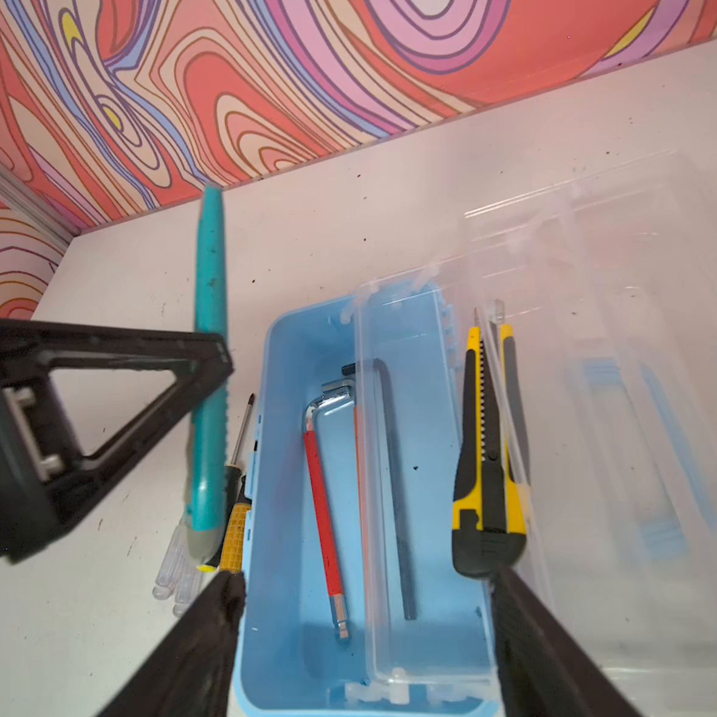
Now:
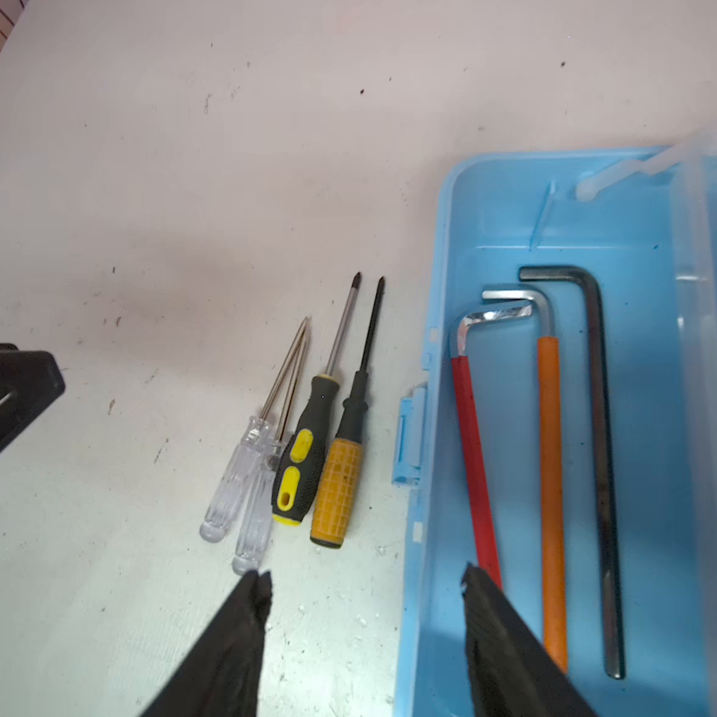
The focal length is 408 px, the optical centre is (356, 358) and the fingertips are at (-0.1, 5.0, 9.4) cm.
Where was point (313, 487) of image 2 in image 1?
[221, 540]
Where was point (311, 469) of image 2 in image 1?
[221, 529]
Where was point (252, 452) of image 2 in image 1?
[185, 529]
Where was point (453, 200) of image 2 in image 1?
[273, 340]
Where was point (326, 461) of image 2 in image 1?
[230, 520]
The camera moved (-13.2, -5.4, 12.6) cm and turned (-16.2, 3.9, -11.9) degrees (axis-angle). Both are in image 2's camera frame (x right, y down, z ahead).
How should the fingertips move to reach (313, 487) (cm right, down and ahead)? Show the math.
Same point in image 1: (221, 540)
Lens distortion: small
Corrected for the turn = (221, 540) rotated by (16.2, -3.9, 11.9) degrees = (178, 386)
Parallax in x = 178 - 313 = -135 px
Pixels from centre = 178 - 356 = -178 px
Depth = (focal length · move right - pixels from centre · move ahead) / parallax = (408 · (-13.2) - (-178) · 12.6) / (-135) = (-5385.6 - (-2242.8)) / (-135) = -3142.8 / (-135) = 23.3 cm
Right of the camera ≈ -2.5 cm
Down from the camera ≈ 6.8 cm
Offset = (right, down, depth) - fingertips = (-2.5, 6.8, 23.3) - (-0.1, 5.0, 9.4) = (-2.4, 1.8, 13.9) cm
Between the fingers? no
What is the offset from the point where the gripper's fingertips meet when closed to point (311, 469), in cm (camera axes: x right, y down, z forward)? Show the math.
Same point in image 1: (221, 529)
Lens distortion: small
Corrected for the turn = (221, 529) rotated by (16.2, -3.9, 11.9) degrees = (179, 376)
Parallax in x = 179 - 311 = -132 px
Pixels from centre = 179 - 356 = -177 px
Depth = (focal length · move right - pixels from centre · move ahead) / parallax = (408 · (-13.2) - (-177) · 12.6) / (-132) = (-5385.6 - (-2230.2)) / (-132) = -3155.4 / (-132) = 23.9 cm
Right of the camera ≈ -2.6 cm
Down from the camera ≈ 6.1 cm
Offset = (right, down, depth) - fingertips = (-2.6, 6.1, 23.9) - (-0.1, 5.0, 9.4) = (-2.5, 1.1, 14.5) cm
Between the fingers? no
